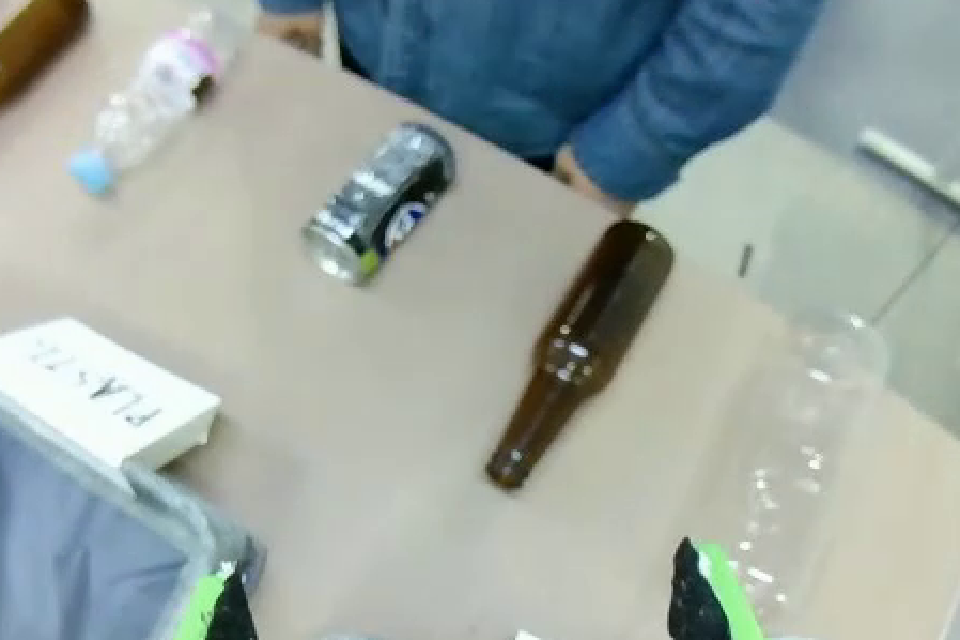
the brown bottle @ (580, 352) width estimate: 5 centimetres
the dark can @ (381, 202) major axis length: 12 centimetres
